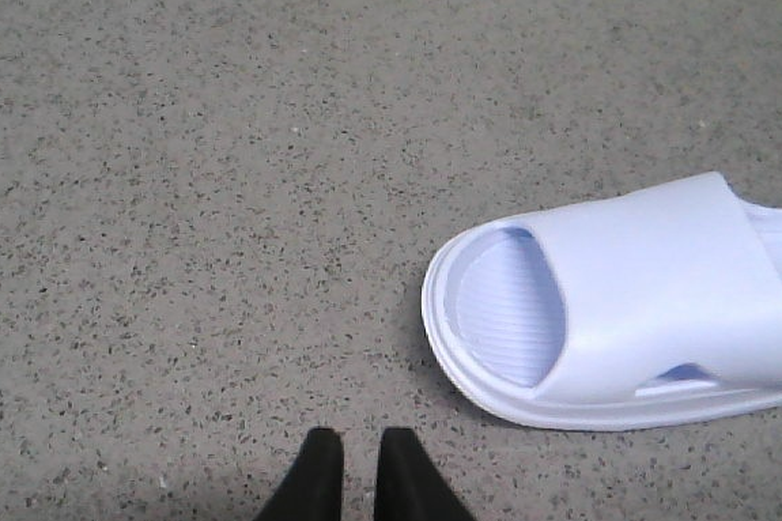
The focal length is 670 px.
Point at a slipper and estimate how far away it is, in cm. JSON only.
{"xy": [639, 309], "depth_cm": 24.2}
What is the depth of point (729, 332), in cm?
23.5
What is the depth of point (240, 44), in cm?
37.3
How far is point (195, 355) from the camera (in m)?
0.268
